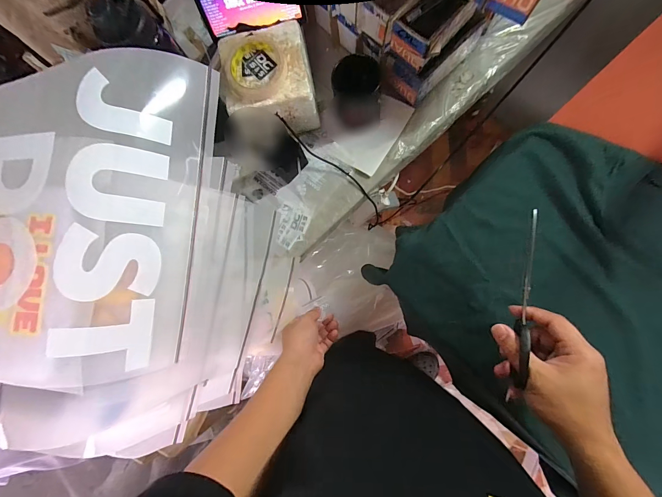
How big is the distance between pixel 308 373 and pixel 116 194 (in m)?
0.33

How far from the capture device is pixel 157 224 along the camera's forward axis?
1.187 feet

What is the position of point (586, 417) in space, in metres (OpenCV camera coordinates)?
(0.228, 0.151, 0.277)

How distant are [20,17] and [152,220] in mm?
969

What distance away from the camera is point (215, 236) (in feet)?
1.38

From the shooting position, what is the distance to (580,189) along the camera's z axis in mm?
397

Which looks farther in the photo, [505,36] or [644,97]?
[505,36]

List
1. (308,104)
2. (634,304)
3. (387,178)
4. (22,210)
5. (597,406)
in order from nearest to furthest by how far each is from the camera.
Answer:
1. (597,406)
2. (22,210)
3. (634,304)
4. (308,104)
5. (387,178)

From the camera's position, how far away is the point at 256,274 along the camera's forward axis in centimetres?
48.5

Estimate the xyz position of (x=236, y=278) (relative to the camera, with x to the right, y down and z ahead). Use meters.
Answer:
(-0.140, 0.044, 0.458)

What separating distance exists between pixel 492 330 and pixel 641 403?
8.49 inches

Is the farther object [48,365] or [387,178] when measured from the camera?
[387,178]

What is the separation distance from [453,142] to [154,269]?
1294mm

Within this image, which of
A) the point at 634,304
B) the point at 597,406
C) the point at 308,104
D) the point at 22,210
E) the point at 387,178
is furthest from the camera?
the point at 387,178

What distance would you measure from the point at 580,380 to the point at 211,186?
0.46 metres

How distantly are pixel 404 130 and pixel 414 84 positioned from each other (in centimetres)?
7.6

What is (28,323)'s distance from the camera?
1.008ft

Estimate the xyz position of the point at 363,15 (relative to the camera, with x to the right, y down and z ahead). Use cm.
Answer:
(5.1, -36.6, 48.6)

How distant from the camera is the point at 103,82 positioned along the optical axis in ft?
1.10

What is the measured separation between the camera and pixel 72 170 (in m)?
0.32

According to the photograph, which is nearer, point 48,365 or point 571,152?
point 48,365

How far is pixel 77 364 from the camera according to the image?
31.5 centimetres

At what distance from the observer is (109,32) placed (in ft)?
1.18
